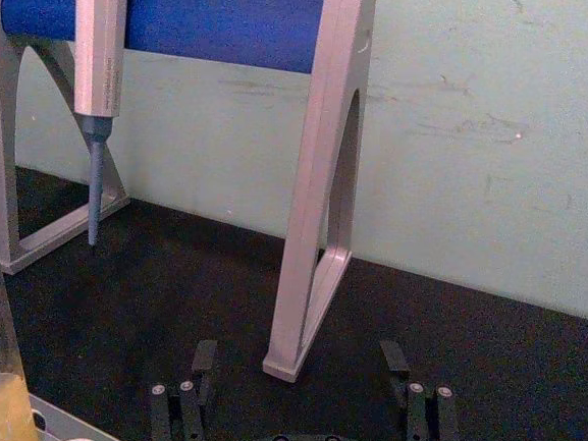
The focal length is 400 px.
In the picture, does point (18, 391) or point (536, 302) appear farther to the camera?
point (536, 302)

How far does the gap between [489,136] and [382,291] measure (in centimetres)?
16.3

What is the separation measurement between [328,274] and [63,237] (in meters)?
0.275

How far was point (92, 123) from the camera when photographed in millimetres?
264

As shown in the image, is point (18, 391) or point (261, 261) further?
point (261, 261)

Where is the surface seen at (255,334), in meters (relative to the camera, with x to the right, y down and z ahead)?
(-0.032, 0.093, 0.325)

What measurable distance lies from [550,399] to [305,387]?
17.7 cm

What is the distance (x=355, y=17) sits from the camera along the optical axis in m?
0.214

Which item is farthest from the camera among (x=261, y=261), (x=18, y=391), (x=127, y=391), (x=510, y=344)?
(x=261, y=261)

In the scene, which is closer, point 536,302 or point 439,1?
point 439,1

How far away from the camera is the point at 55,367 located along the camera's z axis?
0.926ft

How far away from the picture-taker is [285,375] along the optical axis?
287mm

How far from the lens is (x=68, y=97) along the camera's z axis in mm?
384

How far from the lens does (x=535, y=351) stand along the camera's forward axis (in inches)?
12.94

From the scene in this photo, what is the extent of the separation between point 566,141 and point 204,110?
32.5 cm

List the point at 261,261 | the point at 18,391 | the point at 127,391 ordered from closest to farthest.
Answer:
the point at 18,391 → the point at 127,391 → the point at 261,261

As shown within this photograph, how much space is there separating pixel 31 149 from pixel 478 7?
553 millimetres

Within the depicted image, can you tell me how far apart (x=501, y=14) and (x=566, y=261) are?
0.704 ft

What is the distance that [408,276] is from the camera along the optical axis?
402 mm

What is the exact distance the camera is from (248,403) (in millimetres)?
272

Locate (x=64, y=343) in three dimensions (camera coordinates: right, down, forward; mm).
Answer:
(-177, 96, 301)

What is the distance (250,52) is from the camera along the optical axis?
0.243 meters

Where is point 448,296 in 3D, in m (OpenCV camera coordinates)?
(0.146, 0.072, 0.381)
